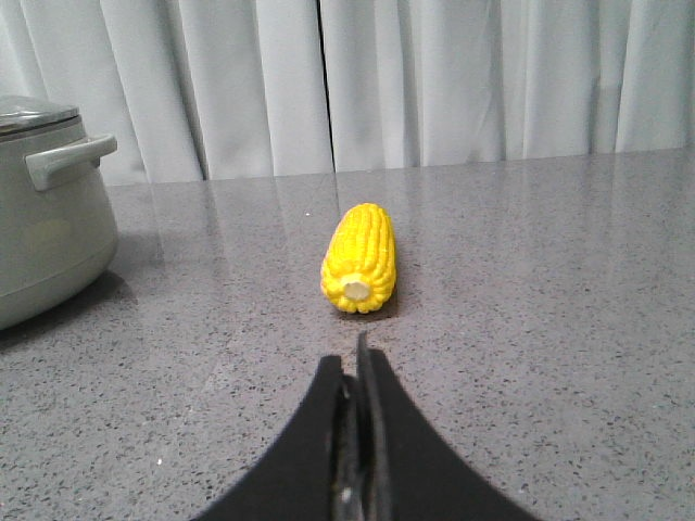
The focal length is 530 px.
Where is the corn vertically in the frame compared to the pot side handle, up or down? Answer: down
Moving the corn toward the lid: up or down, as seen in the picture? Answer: up
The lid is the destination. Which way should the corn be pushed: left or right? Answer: left
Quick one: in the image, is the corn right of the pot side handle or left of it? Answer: right
